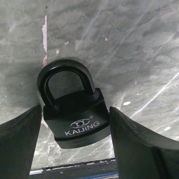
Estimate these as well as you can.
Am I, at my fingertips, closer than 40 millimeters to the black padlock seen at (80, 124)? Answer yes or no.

Yes

